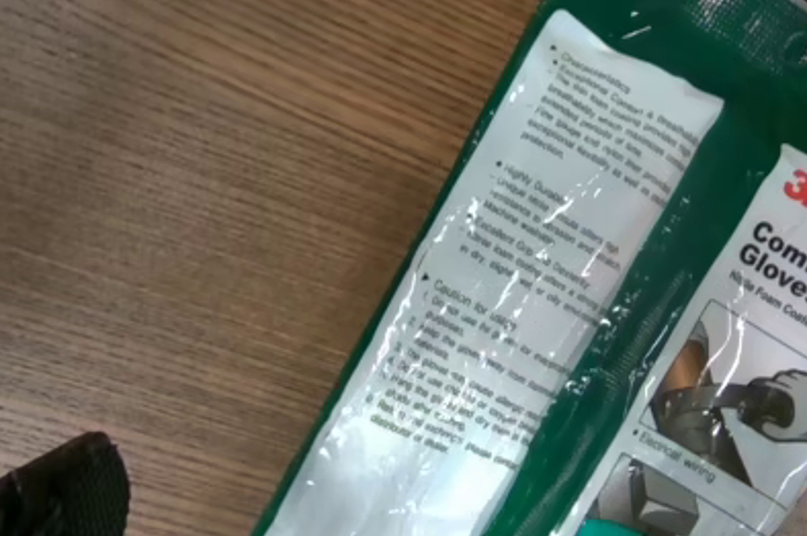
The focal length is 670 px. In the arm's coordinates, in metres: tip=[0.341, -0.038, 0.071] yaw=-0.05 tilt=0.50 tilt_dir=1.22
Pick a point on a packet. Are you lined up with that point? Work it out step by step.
Packet: at (678, 252)
Spot straight below the gripper: (423, 376)
Gap right in the image ≈ 0.068 m
Gap up in the image ≈ 0.030 m
Image right, in the arm's axes = (cos(yaw), sin(yaw)) = (cos(-0.05), sin(-0.05)) = (0.999, -0.050)
Image up, in the arm's axes = (-sin(yaw), cos(yaw)) = (0.050, 0.999)
Move = gap right × image right + gap up × image up = 0.068 × (0.999, -0.050) + 0.030 × (0.050, 0.999) = (0.069, 0.027) m
New position = tip + move = (0.341, -0.038) + (0.069, 0.027) = (0.410, -0.011) m
Distance to move = √(0.069² + 0.027²) = 0.074 m
Lined up (within 0.02 m)? 0.074 ≥ 0.02, so no
